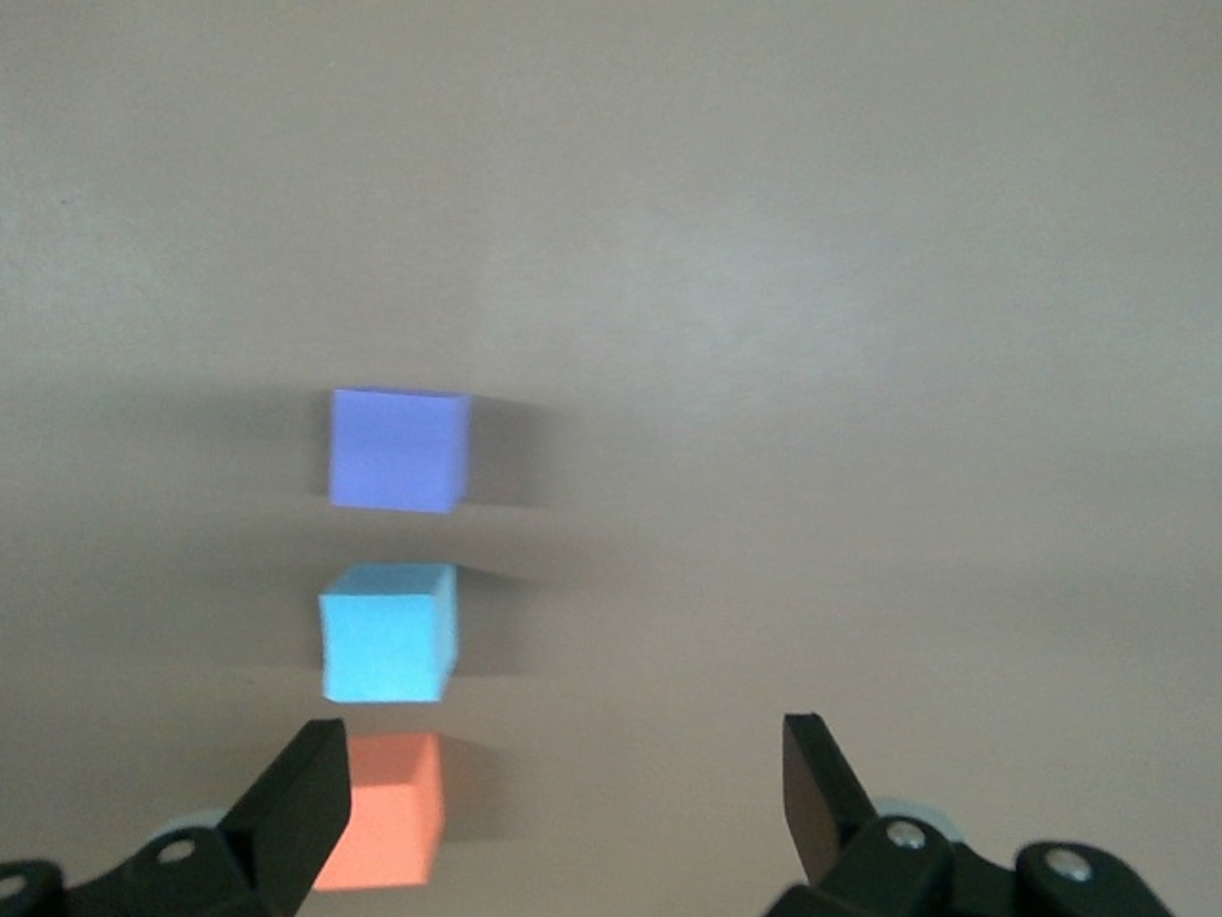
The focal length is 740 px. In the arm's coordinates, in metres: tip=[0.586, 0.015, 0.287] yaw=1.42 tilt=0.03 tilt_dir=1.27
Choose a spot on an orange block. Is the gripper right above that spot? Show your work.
Orange block: at (388, 845)
Where the gripper would land: (579, 506)
Offset right in the image ≈ -0.110 m
Offset up in the image ≈ -0.181 m
Image right, in the arm's axes = (cos(yaw), sin(yaw)) = (cos(1.42), sin(1.42)) = (0.150, 0.989)
Image up, in the arm's axes = (-sin(yaw), cos(yaw)) = (-0.989, 0.150)
Move = offset right × image right + offset up × image up = -0.110 × (0.150, 0.989) + (-0.181) × (-0.989, 0.150) = (0.163, -0.136) m
Goal = tip + move = (0.586, 0.015) + (0.163, -0.136) = (0.749, -0.121) m
Distance to move = √(0.163² + (-0.136)²) = 0.212 m
Lined up (within 0.02 m)? 0.212 ≥ 0.02, so no
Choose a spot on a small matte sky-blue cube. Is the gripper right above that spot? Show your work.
Small matte sky-blue cube: at (388, 612)
Where the gripper would land: (579, 506)
Offset right in the image ≈ -0.100 m
Offset up in the image ≈ -0.043 m
Image right, in the arm's axes = (cos(yaw), sin(yaw)) = (cos(1.42), sin(1.42)) = (0.150, 0.989)
Image up, in the arm's axes = (-sin(yaw), cos(yaw)) = (-0.989, 0.150)
Move = offset right × image right + offset up × image up = -0.100 × (0.150, 0.989) + (-0.043) × (-0.989, 0.150) = (0.028, -0.105) m
Goal = tip + move = (0.586, 0.015) + (0.028, -0.105) = (0.614, -0.090) m
Distance to move = √(0.028² + (-0.105)²) = 0.109 m
Lined up (within 0.02 m)? 0.109 ≥ 0.02, so no
